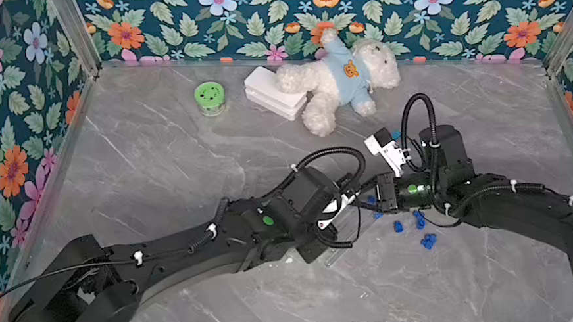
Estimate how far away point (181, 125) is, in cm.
111.1
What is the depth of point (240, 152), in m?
1.061
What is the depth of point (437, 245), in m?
0.926
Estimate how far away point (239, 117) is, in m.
1.129
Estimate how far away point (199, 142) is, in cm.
108.2
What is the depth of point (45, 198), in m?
1.047
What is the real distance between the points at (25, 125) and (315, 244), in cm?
66.6
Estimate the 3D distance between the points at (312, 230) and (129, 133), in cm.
56.8
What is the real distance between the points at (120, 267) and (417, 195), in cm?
49.3
